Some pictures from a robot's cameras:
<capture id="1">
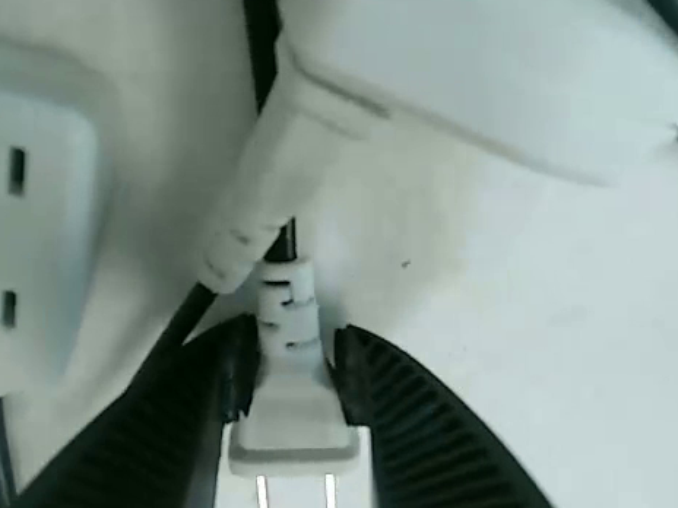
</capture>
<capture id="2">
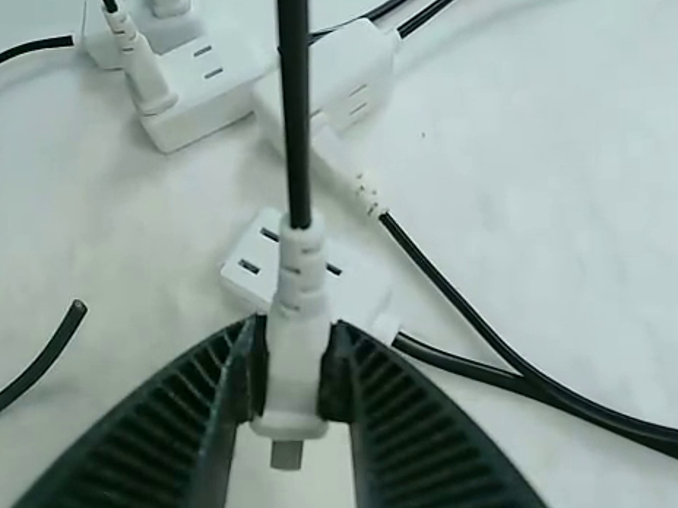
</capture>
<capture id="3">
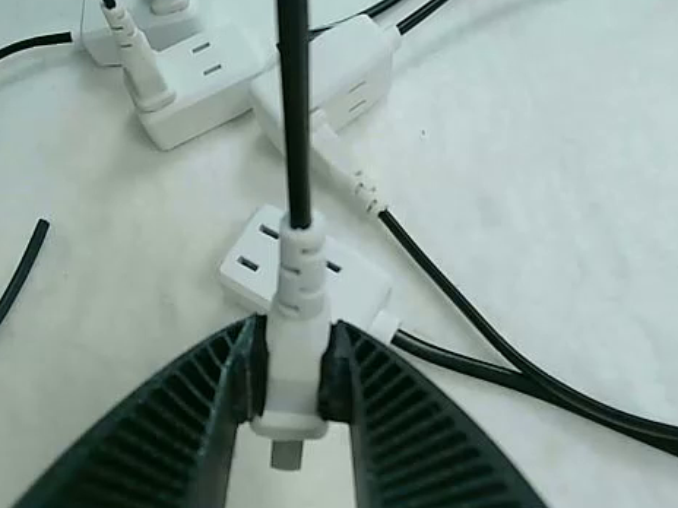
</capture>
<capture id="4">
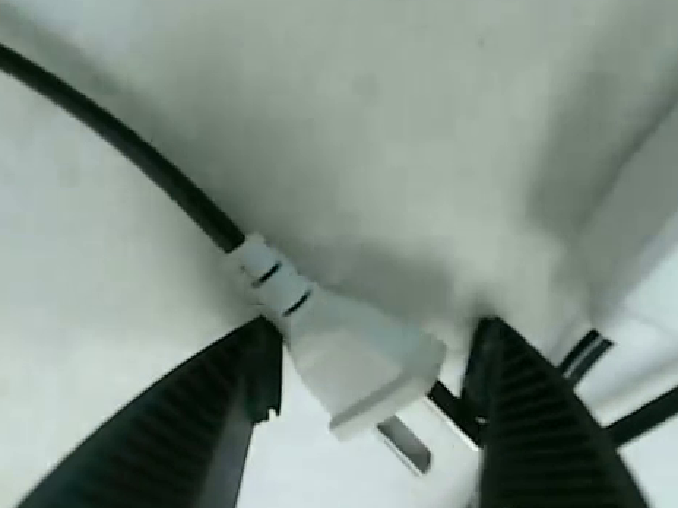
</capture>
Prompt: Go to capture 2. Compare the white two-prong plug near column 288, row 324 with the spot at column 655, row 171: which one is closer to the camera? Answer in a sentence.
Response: Pretty sure it's the white two-prong plug near column 288, row 324.

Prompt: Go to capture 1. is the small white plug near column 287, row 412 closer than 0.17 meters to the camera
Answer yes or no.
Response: yes

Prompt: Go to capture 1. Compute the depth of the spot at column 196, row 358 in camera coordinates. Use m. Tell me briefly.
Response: Around 0.113 meters.

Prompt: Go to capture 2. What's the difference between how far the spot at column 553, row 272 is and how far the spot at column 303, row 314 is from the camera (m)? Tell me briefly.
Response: Approximately 0.077 meters.

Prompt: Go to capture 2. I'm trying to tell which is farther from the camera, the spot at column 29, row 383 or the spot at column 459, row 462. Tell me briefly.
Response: Looks like the spot at column 29, row 383.

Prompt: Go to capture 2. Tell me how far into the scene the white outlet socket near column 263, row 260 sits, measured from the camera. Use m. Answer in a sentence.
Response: It's 0.195 meters away.

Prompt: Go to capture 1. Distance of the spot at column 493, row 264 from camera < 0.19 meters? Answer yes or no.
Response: yes

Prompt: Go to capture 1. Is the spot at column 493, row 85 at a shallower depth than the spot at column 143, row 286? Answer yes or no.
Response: yes

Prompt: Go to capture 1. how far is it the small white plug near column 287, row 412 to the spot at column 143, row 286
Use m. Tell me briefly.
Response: About 0.034 meters apart.

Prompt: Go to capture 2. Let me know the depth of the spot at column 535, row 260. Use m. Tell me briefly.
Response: Maybe 0.206 meters.

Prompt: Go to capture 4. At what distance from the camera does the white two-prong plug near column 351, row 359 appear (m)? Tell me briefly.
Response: Somewhere near 0.109 meters.

